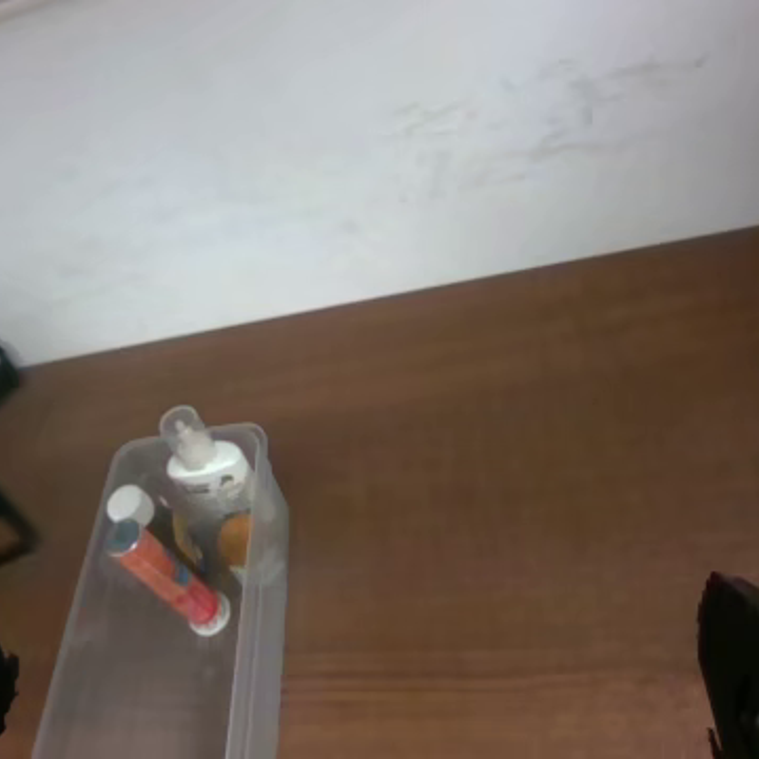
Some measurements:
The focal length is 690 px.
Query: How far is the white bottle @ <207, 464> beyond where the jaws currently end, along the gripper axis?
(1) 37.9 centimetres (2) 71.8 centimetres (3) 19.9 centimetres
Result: (1)
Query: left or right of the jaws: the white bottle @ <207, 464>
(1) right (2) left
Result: (2)
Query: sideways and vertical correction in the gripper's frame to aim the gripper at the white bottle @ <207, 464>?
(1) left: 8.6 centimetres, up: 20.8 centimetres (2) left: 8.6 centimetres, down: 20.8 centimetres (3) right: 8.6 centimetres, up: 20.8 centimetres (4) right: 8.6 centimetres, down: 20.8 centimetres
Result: (2)
